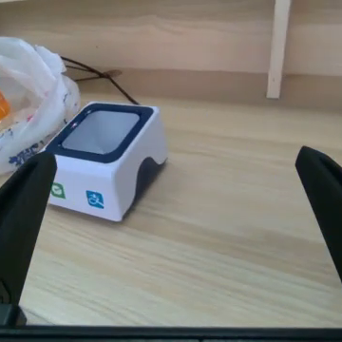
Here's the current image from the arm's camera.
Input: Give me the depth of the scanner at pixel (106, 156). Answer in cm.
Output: 28.5 centimetres
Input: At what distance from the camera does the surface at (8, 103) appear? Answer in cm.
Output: 51.6 centimetres
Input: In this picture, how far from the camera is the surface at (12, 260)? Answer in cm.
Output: 8.2 centimetres
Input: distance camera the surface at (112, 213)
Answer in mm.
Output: 290 millimetres
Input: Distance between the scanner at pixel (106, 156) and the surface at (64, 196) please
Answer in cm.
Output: 6.3 centimetres
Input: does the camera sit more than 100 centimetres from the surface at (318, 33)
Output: No
